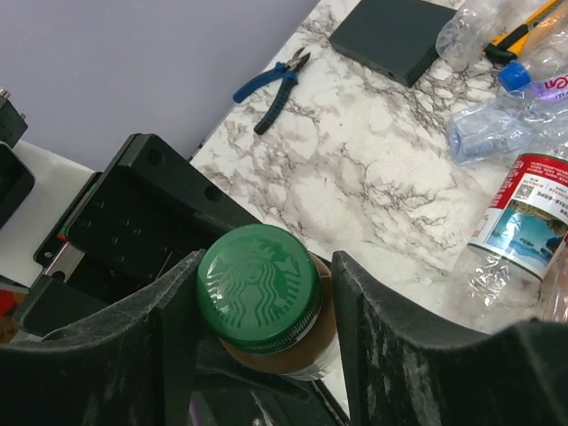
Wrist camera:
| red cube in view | nope |
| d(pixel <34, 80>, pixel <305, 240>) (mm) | 442 |
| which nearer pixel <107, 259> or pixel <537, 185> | pixel <107, 259> |
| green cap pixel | <257, 287> |
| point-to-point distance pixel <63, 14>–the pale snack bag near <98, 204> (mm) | not in frame |
